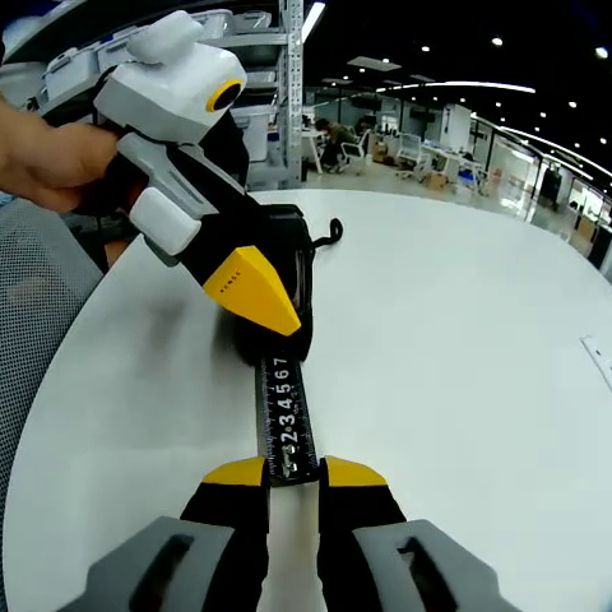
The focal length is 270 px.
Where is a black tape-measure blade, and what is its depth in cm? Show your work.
Location: (282, 395)
Opposite edges: (263, 423), (307, 415)
Size in pixels = sqrt((307 - 263)^2 + (423 - 415)^2) = 45 px
True size ≈ 2.2 cm
Depth = focal length * true size / size in pixels = 270 * 2.2 / 45 = 13.2 cm
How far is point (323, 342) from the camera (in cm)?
19.5
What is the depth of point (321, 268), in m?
0.267
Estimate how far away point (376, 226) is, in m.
0.359
